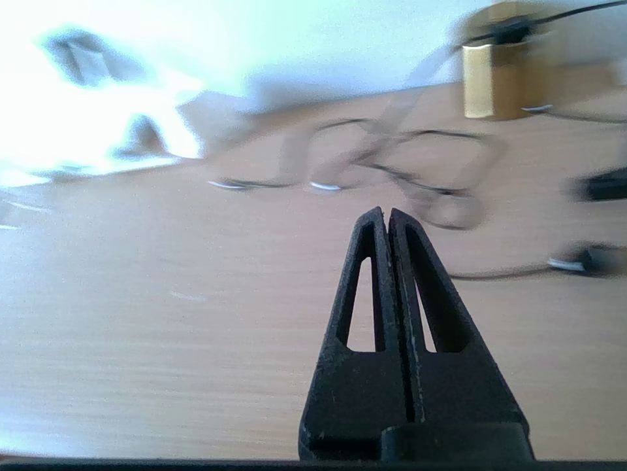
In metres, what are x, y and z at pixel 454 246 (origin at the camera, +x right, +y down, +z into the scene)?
(0.137, 0.011, 0.399)

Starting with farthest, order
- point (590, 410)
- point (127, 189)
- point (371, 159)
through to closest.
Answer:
point (127, 189), point (371, 159), point (590, 410)

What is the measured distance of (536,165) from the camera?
1.332 ft

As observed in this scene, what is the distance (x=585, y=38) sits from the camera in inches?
18.26

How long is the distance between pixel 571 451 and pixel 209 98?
2.064 feet

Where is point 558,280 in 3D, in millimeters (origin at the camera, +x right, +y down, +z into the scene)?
(205, 37, 336)

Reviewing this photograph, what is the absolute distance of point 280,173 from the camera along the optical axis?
0.584 meters

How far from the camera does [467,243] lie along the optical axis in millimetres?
395

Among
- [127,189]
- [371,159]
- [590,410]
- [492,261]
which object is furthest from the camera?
[127,189]

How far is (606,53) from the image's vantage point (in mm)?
467

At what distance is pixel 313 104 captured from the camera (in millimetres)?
646

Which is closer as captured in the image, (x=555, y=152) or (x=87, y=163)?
(x=555, y=152)

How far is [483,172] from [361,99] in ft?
0.789

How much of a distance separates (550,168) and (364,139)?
233 millimetres

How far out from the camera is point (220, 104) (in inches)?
26.48

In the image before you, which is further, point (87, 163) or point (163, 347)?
point (87, 163)

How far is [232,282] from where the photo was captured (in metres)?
0.508

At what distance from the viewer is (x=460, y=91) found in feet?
1.696

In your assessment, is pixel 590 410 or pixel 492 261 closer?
pixel 590 410

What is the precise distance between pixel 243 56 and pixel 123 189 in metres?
0.301

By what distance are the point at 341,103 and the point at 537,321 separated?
16.31 inches

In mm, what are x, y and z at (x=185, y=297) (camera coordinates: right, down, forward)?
(-152, 74, 524)

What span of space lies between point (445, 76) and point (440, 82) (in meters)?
0.012
